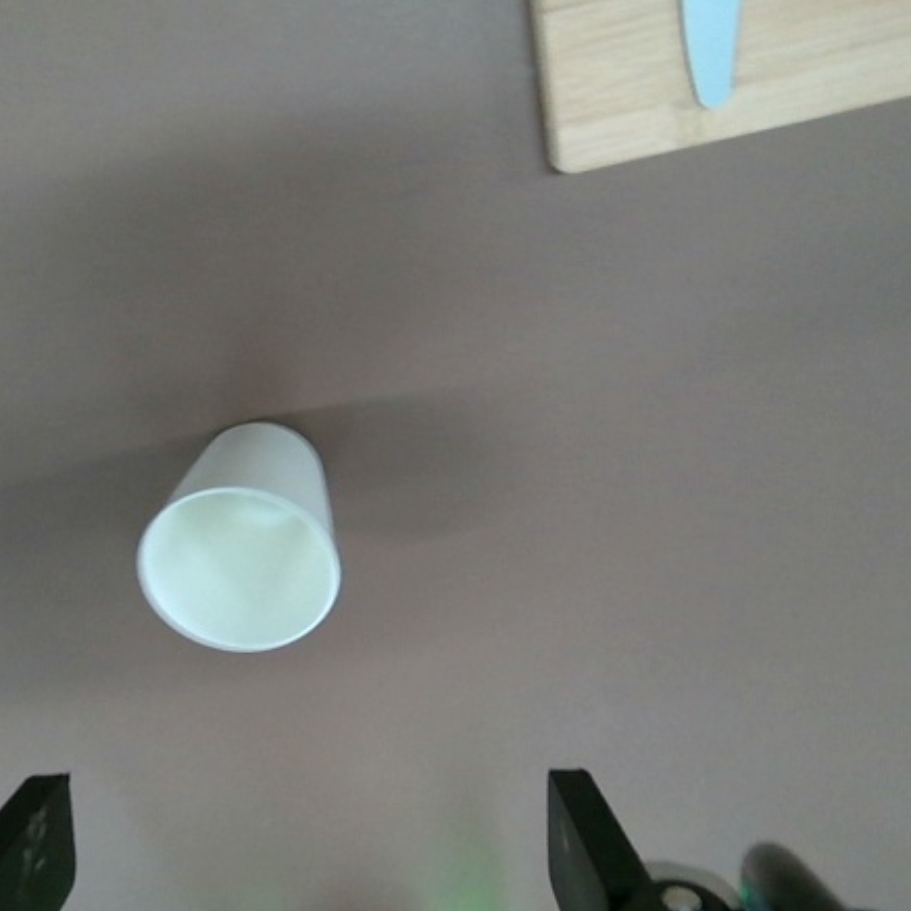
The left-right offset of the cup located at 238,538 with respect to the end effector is 4.2cm left.
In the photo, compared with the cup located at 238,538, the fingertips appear lower.
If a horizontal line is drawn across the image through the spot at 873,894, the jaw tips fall above it.
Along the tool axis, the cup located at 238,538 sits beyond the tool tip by 19.7cm.
